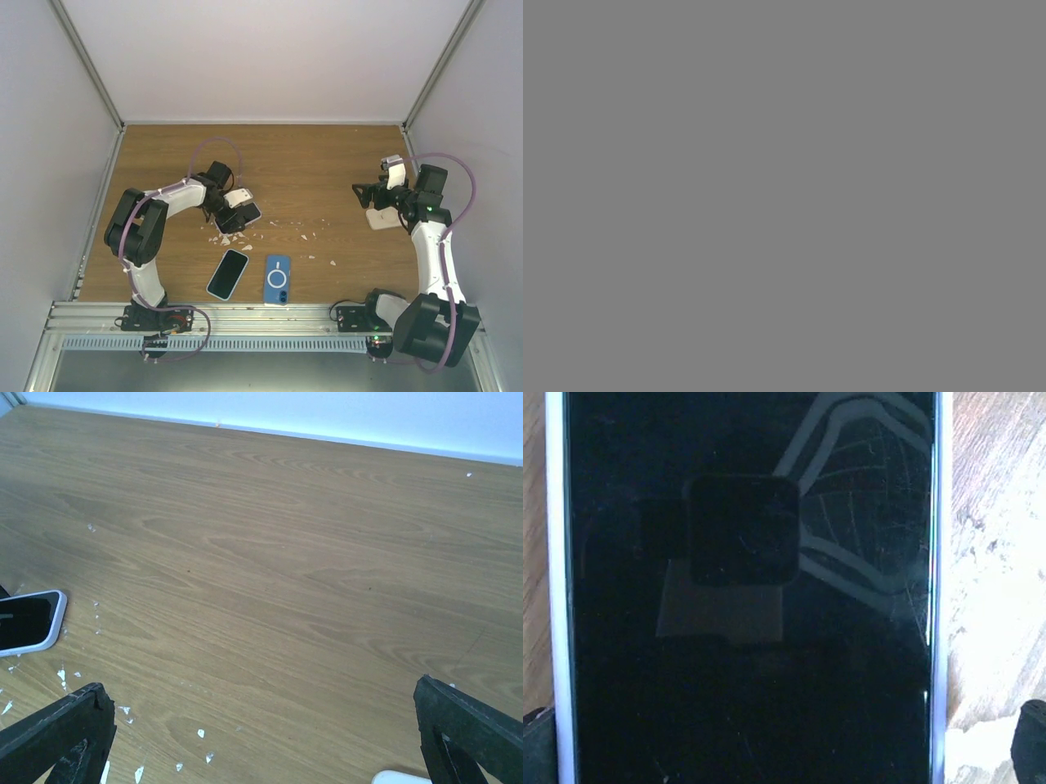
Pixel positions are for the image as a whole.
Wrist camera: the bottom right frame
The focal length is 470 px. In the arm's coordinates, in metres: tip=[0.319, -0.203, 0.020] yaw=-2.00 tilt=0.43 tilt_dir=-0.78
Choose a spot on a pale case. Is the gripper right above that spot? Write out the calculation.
Pale case: at (558, 571)
Going straight down, the gripper lands at: (788, 724)
Error right in the picture: about -0.044 m
Error up in the picture: about 0.034 m
Picture right, in the arm's axes = (cos(yaw), sin(yaw)) = (cos(-2.00), sin(-2.00)) = (-0.416, -0.909)
Picture up, in the arm's axes = (-sin(yaw), cos(yaw)) = (0.909, -0.416)
Move = error right * picture right + error up * picture up = -0.044 * (-0.416, -0.909) + 0.034 * (0.909, -0.416) = (0.049, 0.026) m
Goal = tip + move = (0.319, -0.203) + (0.049, 0.026) = (0.368, -0.177) m
Length of the move = sqrt(0.049^2 + 0.026^2) = 0.055 m
Lined up (within 0.02 m)? 0.055 >= 0.02, so no
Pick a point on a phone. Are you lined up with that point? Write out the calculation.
Phone: at (748, 571)
Going straight down, the gripper lands at: (788, 724)
Error right in the picture: about -0.007 m
Error up in the picture: about 0.033 m
Picture right, in the arm's axes = (cos(yaw), sin(yaw)) = (cos(-2.00), sin(-2.00)) = (-0.416, -0.909)
Picture up, in the arm's axes = (-sin(yaw), cos(yaw)) = (0.909, -0.416)
Move = error right * picture right + error up * picture up = -0.007 * (-0.416, -0.909) + 0.033 * (0.909, -0.416) = (0.033, -0.007) m
Goal = tip + move = (0.319, -0.203) + (0.033, -0.007) = (0.352, -0.210) m
Length of the move = sqrt(0.033^2 + (-0.007)^2) = 0.034 m
Lined up (within 0.02 m)? 0.034 >= 0.02, so no
